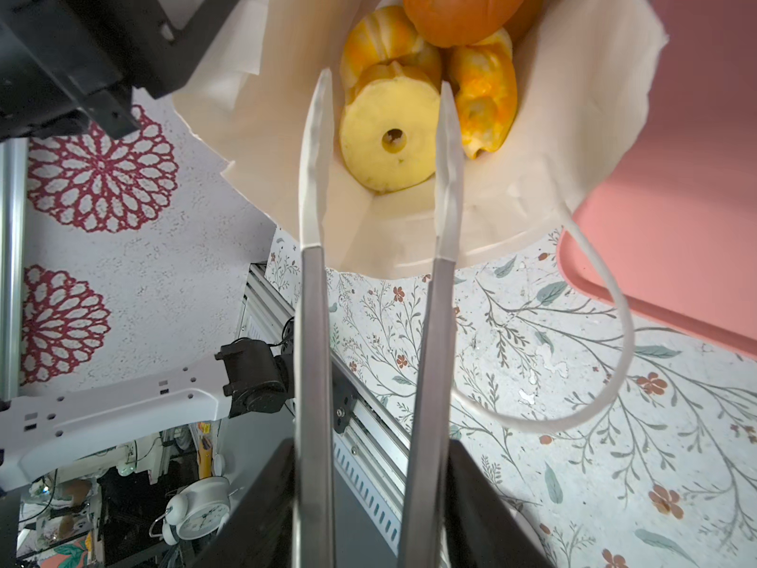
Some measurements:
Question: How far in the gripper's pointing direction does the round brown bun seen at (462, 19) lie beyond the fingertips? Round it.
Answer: 17 cm

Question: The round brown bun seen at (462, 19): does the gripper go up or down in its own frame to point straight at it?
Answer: up

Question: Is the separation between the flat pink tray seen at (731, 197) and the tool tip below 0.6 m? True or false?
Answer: true

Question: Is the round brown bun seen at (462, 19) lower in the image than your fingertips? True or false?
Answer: false

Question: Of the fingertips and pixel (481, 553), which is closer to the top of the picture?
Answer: the fingertips

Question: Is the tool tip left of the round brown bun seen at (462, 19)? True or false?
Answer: true

